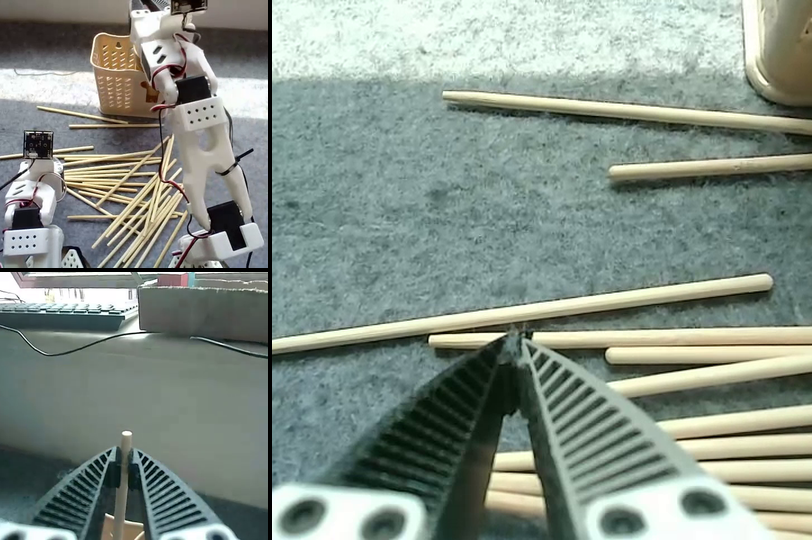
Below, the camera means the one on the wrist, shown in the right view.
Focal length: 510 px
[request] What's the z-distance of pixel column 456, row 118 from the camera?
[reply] Close to 0.218 meters.
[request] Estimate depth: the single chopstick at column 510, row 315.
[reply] Somewhere near 0.175 meters.
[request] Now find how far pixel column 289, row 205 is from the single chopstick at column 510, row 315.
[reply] Best guess: 0.110 meters.
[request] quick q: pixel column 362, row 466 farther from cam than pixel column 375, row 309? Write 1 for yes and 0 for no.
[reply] 0
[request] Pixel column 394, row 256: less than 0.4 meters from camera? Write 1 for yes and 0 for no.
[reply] 1
